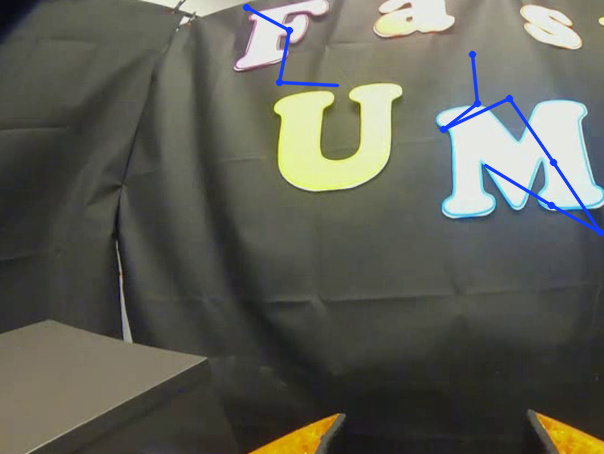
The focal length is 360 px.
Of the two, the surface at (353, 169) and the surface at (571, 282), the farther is the surface at (353, 169).
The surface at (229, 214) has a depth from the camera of 91 cm.
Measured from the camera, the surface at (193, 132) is 98 cm away.
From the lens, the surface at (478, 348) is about 62 cm away.
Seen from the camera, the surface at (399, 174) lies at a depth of 77 cm.
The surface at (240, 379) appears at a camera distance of 85 cm.
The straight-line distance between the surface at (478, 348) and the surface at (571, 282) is 26 cm.
